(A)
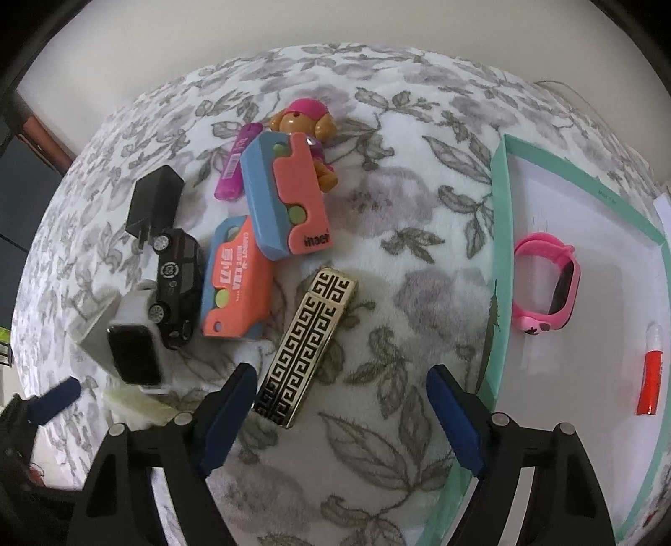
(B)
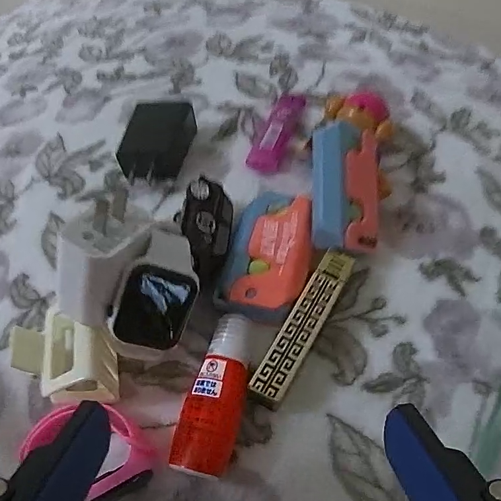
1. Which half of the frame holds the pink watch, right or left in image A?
Right
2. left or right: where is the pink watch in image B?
Left
